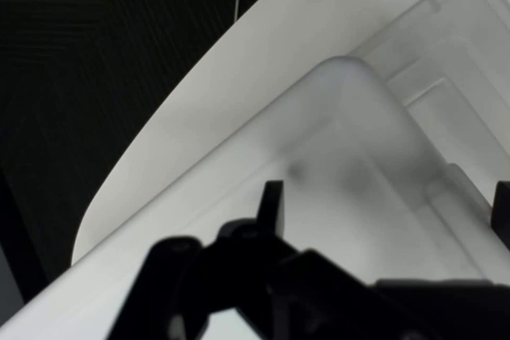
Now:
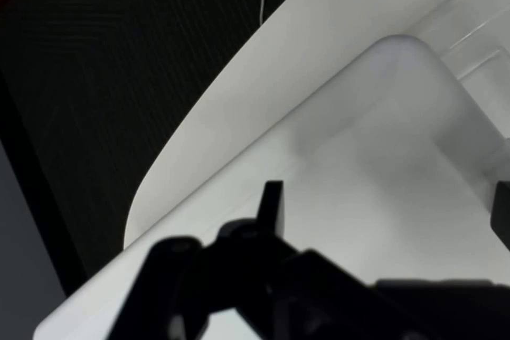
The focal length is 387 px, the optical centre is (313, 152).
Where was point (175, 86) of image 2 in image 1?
[147, 98]
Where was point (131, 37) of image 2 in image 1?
[103, 48]
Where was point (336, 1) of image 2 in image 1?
[286, 25]
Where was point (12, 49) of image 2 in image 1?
out of view
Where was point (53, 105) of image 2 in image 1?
[20, 117]
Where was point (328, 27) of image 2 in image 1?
[279, 51]
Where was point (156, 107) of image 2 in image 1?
[127, 119]
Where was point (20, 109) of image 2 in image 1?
out of view
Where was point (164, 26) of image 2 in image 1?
[136, 38]
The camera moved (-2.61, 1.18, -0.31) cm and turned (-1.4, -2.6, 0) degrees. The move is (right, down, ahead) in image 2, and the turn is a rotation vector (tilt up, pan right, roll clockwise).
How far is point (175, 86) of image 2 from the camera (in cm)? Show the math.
Match in image 1: (147, 98)
Lens distortion: small
With the camera's turn undone = (147, 98) rotated by (1.4, 2.6, 0) degrees = (167, 89)
Disparity in x = 167 - 175 = -8 px, too small to triangulate
Depth by eye ≈ 131.7 cm
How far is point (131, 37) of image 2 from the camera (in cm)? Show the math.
Match in image 1: (103, 48)
Lens distortion: small
With the camera's turn undone = (103, 48) rotated by (1.4, 2.6, 0) degrees = (124, 40)
Disparity in x = 124 - 131 = -7 px, too small to triangulate
Depth by eye ≈ 134.7 cm
